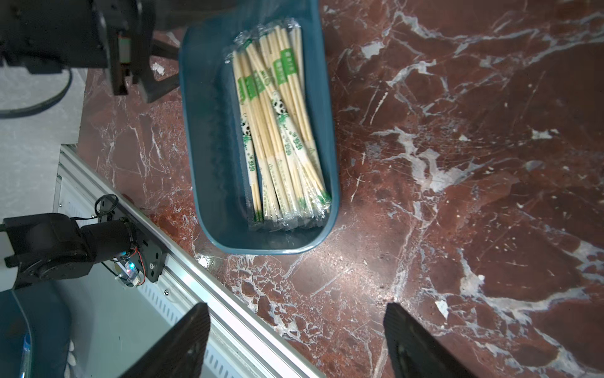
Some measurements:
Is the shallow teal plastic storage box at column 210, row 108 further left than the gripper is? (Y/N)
Y

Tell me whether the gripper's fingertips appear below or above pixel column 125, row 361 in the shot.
The gripper's fingertips appear above pixel column 125, row 361 in the shot.

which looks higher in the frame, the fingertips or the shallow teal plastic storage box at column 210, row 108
The shallow teal plastic storage box at column 210, row 108 is higher in the frame.

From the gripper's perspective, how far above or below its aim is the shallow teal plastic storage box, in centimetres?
In the tool frame, the up-or-down offset from the tool line to the shallow teal plastic storage box is 5.5 centimeters up.

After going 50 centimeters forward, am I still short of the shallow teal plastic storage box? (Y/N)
N

